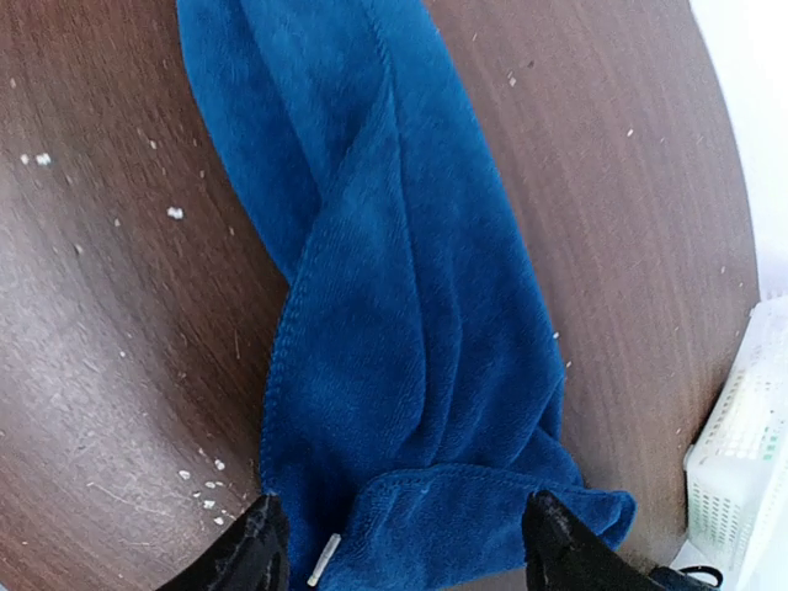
The planar move that aligns the end effector with the towel @ [382, 283] is 1 centimeter to the left and 3 centimeters up.
For the fingertips to be even with the towel @ [382, 283], the arm must advance 7 centimeters.
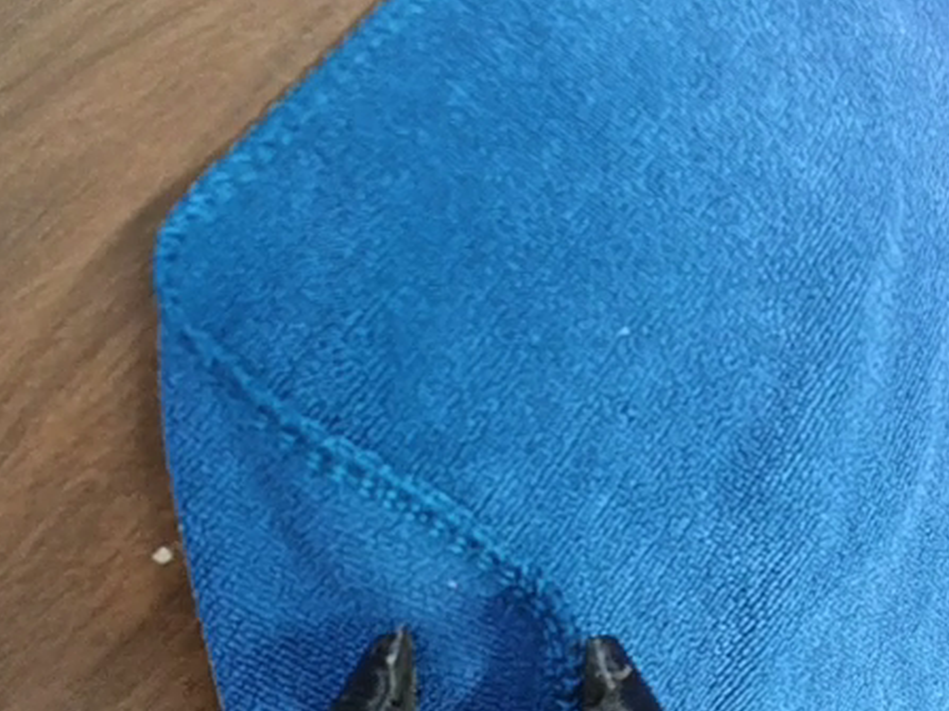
The planar move that aligns the end effector with the blue towel @ [705, 257] is 3 centimeters to the right and 4 centimeters up.
For the fingertips to be even with the blue towel @ [705, 257], the arm must advance 5 centimeters.
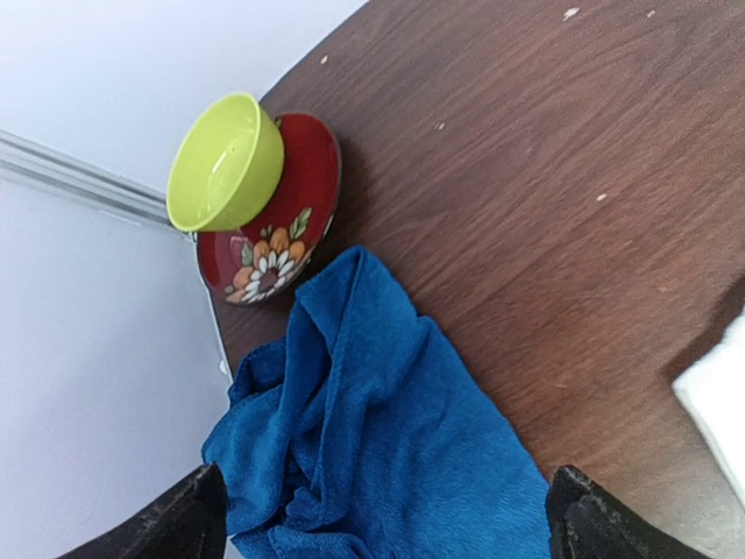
The planar move that aligns the end effector with the green bowl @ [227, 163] is 13 centimeters to the left and 6 centimeters up.
For the fingertips to be even with the green bowl, the arm must advance 26 centimeters.
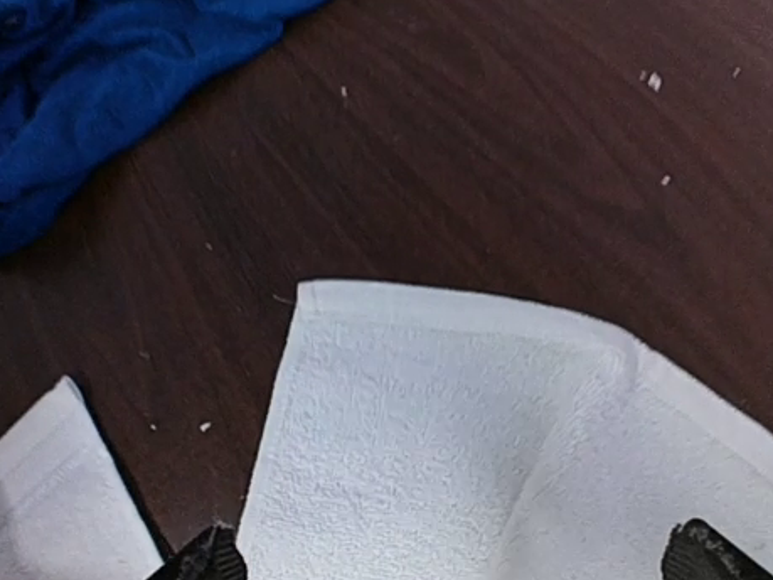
The planar move that aligns the end effector with the blue towel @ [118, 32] is 17 centimeters to the left and 9 centimeters up.
For the fingertips to be even with the blue towel, the arm must advance 21 centimeters.
